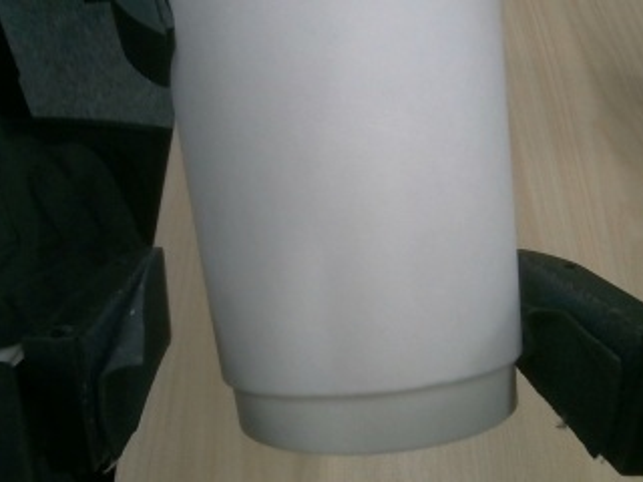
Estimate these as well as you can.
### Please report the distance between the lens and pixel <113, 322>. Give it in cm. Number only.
6.8

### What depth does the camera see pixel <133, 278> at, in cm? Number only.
7.6

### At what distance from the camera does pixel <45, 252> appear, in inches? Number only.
10.8

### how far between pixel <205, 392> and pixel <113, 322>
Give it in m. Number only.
0.118

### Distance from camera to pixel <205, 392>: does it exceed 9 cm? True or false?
True

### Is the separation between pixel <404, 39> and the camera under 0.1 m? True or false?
True

